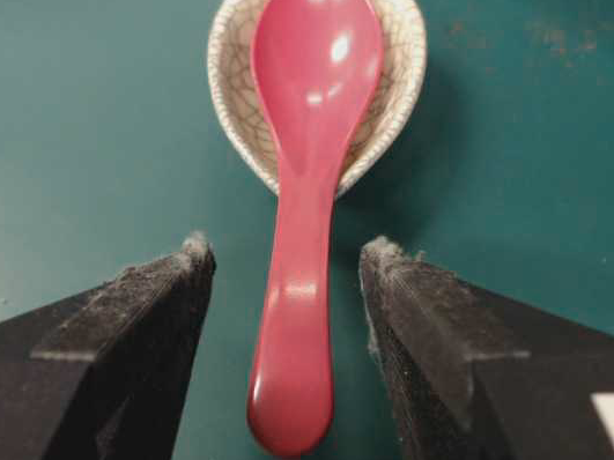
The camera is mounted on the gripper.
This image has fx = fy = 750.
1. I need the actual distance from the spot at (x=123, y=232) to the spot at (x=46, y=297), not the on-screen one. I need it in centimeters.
It comes to 3 centimeters.
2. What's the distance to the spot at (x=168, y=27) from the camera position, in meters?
It's 0.27 meters away.
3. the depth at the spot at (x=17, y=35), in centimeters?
Depth: 27 centimeters.
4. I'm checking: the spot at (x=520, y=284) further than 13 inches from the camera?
no
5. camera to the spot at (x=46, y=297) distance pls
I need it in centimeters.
Its depth is about 21 centimeters.
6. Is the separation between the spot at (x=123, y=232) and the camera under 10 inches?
yes
